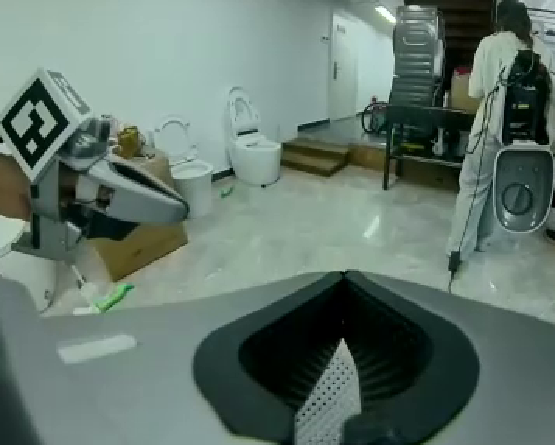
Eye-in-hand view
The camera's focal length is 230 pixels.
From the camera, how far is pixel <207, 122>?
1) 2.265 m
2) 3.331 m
1
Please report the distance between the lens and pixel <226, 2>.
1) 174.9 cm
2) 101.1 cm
1
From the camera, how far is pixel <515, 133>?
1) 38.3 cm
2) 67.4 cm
2
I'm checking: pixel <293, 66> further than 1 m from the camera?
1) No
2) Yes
2
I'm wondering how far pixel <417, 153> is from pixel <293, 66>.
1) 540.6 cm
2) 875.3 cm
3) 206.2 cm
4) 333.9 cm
3
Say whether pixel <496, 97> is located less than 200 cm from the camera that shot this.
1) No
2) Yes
2
